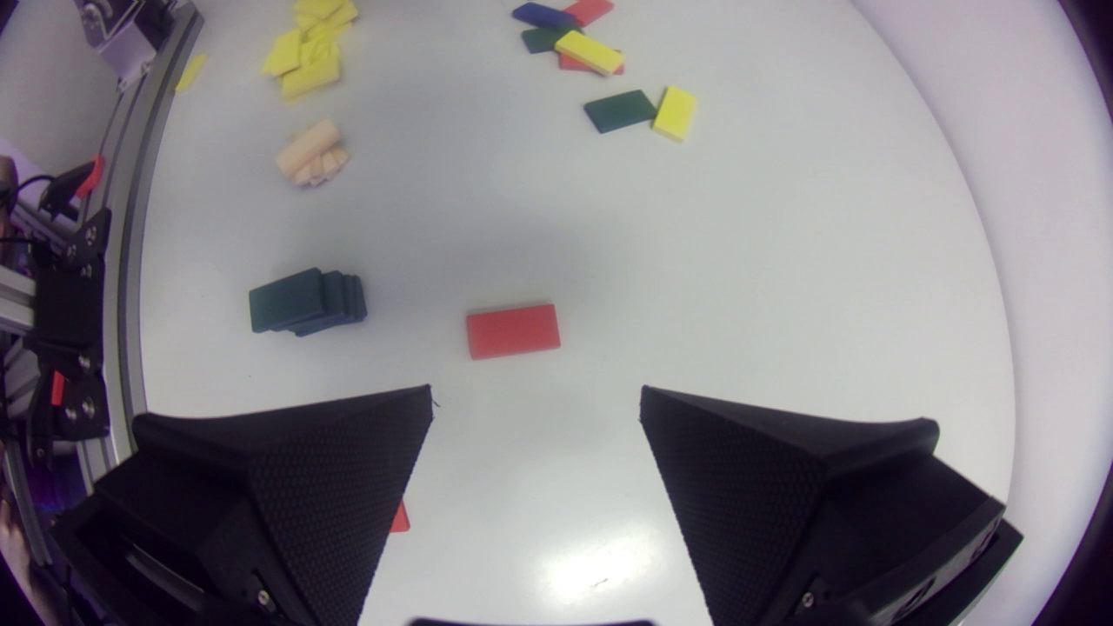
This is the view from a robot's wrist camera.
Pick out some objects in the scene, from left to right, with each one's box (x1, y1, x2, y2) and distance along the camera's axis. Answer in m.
1. dark green block: [249, 268, 325, 333]; 0.157 m
2. yellow block: [263, 29, 302, 77]; 0.193 m
3. yellow block: [281, 54, 340, 103]; 0.201 m
4. red block: [466, 304, 561, 360]; 0.184 m
5. blue block: [512, 2, 577, 30]; 0.234 m
6. dark green block: [521, 27, 583, 54]; 0.230 m
7. yellow block: [555, 30, 624, 76]; 0.221 m
8. dark green block: [583, 90, 656, 133]; 0.218 m
9. yellow block: [652, 86, 696, 142]; 0.220 m

